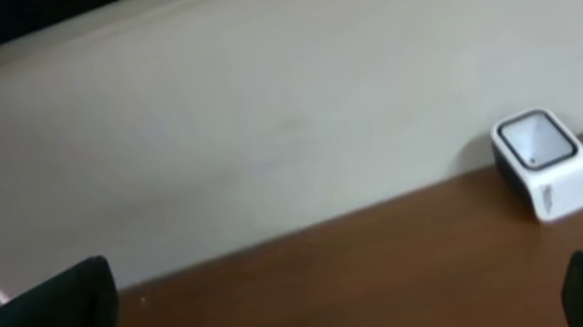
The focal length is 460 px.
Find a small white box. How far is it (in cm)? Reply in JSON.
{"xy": [545, 162], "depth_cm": 54.9}
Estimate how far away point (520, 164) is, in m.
0.56
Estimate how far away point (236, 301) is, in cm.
60.9
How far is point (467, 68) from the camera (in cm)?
61.4
